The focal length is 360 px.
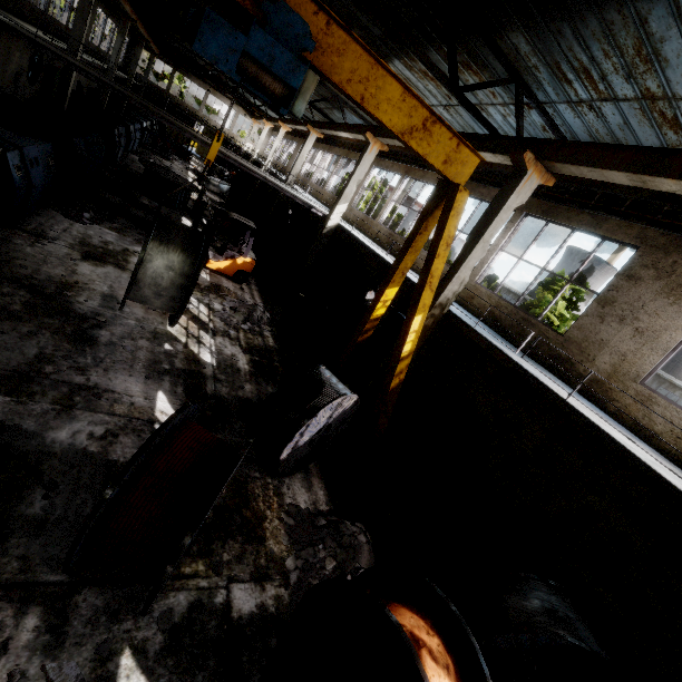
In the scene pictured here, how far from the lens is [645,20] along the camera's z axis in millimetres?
5622

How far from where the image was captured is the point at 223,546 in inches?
203

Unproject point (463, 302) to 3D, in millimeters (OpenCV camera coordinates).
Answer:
(4218, -1331, 12337)

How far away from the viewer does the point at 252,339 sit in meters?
11.2

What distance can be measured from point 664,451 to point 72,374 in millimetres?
11234

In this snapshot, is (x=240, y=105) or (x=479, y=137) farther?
(x=240, y=105)

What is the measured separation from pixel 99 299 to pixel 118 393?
11.3 ft

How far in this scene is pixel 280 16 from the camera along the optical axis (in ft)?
16.7

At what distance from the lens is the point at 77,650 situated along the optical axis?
3.52 meters

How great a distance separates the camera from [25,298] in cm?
731

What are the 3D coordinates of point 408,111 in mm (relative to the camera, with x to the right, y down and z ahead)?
(1221, -4155, 6469)

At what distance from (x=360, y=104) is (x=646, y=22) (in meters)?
4.64

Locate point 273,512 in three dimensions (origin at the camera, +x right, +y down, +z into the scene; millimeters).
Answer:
(-1160, 2939, 6129)

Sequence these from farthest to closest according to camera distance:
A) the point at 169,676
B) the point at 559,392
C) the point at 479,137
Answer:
the point at 479,137 → the point at 559,392 → the point at 169,676

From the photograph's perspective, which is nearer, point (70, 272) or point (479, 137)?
point (70, 272)

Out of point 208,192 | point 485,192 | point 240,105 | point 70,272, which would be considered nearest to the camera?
point 70,272

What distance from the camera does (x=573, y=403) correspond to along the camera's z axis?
256 inches

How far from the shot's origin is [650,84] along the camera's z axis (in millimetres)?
6665

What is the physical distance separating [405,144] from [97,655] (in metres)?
8.40

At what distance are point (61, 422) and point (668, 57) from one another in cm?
1144

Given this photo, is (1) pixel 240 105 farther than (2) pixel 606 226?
Yes

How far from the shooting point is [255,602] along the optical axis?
4758 millimetres

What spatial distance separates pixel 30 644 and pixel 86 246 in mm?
10193
